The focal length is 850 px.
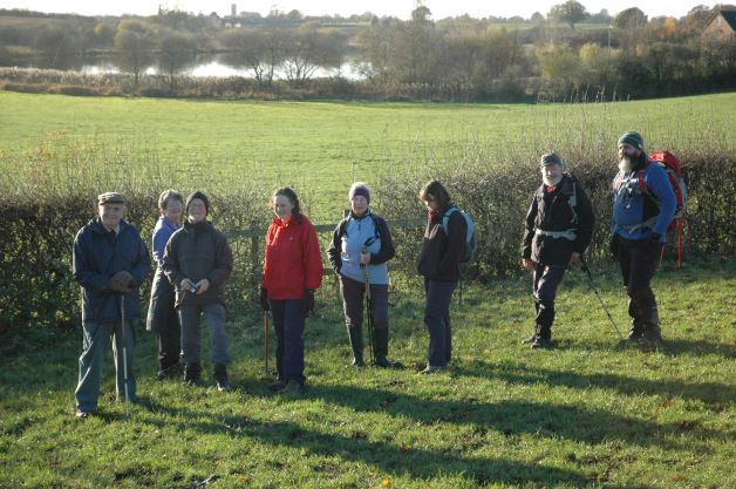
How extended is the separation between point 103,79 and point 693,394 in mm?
58192

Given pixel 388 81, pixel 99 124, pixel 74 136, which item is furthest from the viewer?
pixel 388 81

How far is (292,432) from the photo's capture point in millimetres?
6508

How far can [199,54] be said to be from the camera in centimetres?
7125

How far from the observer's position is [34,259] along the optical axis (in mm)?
9500

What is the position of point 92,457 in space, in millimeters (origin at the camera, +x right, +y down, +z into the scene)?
(-1985, 1534, 6141)

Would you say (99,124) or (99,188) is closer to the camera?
(99,188)

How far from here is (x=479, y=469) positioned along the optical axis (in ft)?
18.6

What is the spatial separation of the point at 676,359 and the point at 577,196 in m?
1.80

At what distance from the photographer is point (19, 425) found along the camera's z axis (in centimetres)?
697

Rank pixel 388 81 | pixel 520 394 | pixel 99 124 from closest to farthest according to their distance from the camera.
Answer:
pixel 520 394 < pixel 99 124 < pixel 388 81

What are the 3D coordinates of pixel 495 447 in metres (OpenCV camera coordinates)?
(0.90, 1.44, 6.07)

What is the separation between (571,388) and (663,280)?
16.9 feet

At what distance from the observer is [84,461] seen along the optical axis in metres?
6.09

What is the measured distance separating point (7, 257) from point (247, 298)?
2.89 m

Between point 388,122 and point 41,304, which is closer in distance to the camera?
point 41,304

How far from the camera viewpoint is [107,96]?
178 ft

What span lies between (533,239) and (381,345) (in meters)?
1.93

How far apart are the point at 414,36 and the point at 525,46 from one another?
15.1 m

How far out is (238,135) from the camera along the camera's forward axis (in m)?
37.3

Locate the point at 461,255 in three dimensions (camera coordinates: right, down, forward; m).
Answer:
(0.85, 0.10, 7.81)

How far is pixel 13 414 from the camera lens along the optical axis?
7211 millimetres

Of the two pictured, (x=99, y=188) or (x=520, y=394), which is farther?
(x=99, y=188)
